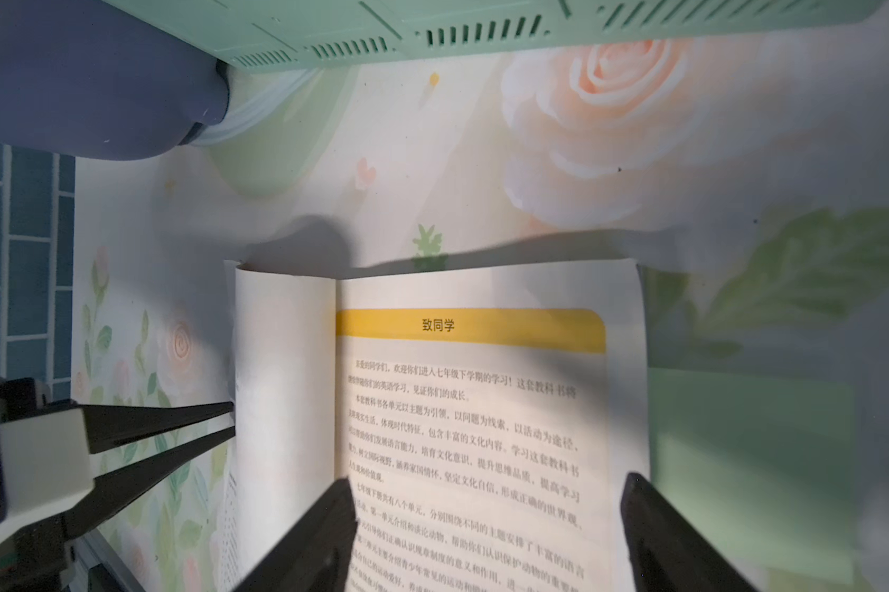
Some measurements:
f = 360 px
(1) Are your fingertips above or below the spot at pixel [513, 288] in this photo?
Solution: In the photo, the fingertips are below the spot at pixel [513, 288].
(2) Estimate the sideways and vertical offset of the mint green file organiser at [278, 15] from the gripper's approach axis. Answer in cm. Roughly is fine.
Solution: It's 9 centimeters to the left and 12 centimeters up.
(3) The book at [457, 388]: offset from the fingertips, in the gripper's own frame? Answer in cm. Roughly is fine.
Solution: Using the gripper's own axes, the move from the fingertips to the book at [457, 388] is 1 centimeter to the left, 3 centimeters down and 6 centimeters forward.
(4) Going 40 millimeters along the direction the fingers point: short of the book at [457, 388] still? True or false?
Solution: true
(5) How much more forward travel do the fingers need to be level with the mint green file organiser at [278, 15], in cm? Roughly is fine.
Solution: About 14 centimeters along the axis.
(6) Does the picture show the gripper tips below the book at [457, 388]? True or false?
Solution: True.
